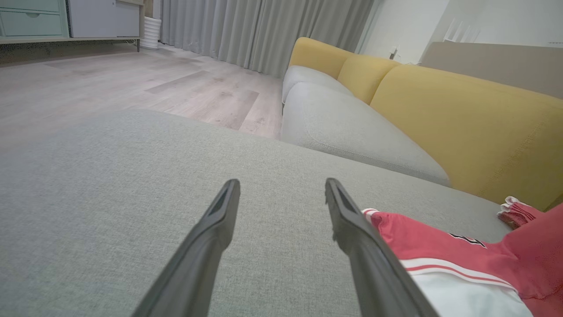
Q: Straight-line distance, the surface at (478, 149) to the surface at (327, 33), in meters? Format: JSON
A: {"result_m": 3.23}
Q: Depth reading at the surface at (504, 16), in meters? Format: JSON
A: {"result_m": 1.30}
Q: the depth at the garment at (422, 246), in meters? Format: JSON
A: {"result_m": 0.26}
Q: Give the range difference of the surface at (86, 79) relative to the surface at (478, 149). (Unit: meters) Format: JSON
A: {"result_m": 0.66}
